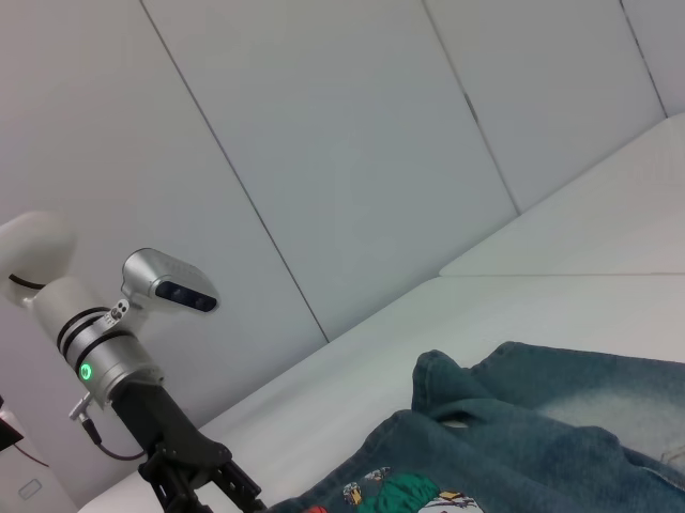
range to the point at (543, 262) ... 83 centimetres
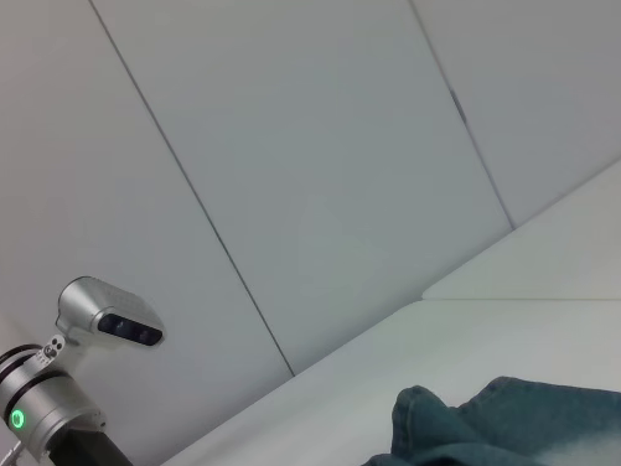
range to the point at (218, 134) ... 94 centimetres
